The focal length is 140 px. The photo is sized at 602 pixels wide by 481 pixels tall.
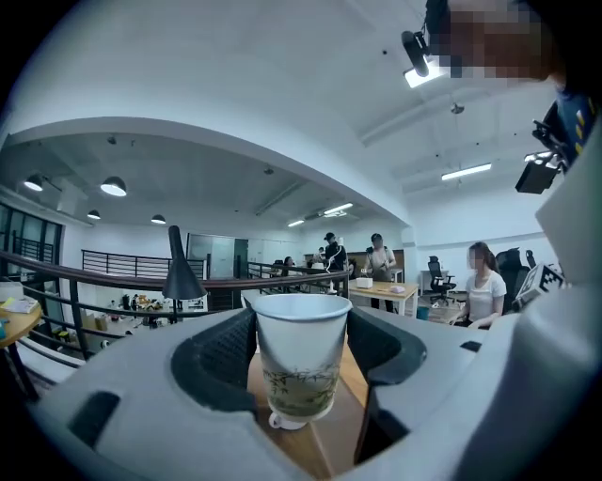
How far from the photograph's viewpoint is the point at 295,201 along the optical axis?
5.12 m

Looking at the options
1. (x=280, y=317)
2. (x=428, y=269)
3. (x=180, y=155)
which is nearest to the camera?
(x=280, y=317)

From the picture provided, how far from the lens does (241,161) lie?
9.836ft

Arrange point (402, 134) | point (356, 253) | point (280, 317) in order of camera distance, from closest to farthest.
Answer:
point (280, 317) → point (402, 134) → point (356, 253)

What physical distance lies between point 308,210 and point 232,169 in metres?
3.47

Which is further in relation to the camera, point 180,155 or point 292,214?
point 292,214

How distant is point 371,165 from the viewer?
2.48 meters

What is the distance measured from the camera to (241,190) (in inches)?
168.10

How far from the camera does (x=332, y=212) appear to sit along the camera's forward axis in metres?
4.87

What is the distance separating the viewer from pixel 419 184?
10.577 ft

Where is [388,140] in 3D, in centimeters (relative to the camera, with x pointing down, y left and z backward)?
(-193.4, -173.8, -216.1)

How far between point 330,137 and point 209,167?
3012mm

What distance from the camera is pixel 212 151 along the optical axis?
2.54 meters

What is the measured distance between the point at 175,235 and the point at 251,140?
105.0 centimetres

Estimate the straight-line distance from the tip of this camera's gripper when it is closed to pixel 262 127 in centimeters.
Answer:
159.1

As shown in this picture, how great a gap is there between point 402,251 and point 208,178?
615.0 cm

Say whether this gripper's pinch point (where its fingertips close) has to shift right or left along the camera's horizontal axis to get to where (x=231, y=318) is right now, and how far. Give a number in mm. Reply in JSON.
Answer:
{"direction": "left", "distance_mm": 44}

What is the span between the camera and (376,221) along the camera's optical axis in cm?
456.0

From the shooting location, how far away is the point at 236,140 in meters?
1.00

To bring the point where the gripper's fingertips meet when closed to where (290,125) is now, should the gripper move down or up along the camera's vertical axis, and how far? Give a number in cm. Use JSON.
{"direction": "up", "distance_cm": 138.4}

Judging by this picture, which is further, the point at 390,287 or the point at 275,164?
the point at 390,287

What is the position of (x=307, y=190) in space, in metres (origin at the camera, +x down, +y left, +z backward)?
(-1.552, -0.261, -4.323)

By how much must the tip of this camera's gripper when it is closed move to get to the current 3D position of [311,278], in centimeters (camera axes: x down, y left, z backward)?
(33.2, -11.9, -124.3)

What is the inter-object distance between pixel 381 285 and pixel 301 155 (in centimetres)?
200.3

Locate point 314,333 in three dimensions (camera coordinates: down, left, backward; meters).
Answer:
(0.049, -0.008, -0.065)

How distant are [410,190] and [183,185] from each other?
22.806 feet
